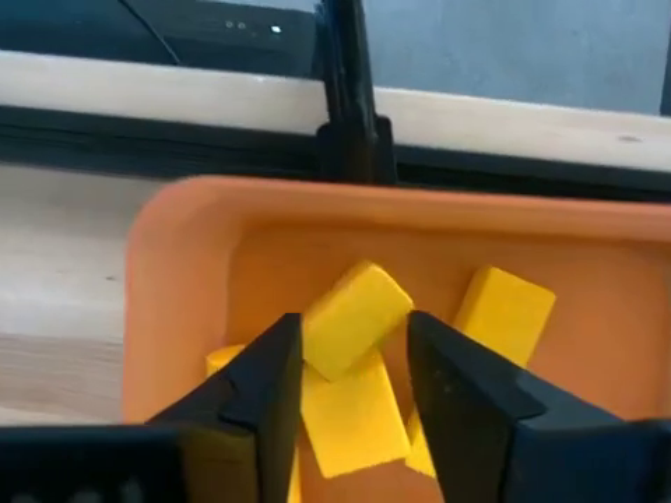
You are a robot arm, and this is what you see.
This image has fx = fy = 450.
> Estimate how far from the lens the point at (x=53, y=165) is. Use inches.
~6.9 inches
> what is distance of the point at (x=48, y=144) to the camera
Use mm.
~167 millimetres
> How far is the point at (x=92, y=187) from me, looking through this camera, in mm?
~178 millimetres
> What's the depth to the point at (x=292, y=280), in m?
~0.174 metres
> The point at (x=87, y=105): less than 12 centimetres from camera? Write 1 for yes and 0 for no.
0
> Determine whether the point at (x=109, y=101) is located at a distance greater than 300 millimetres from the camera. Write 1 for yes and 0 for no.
0
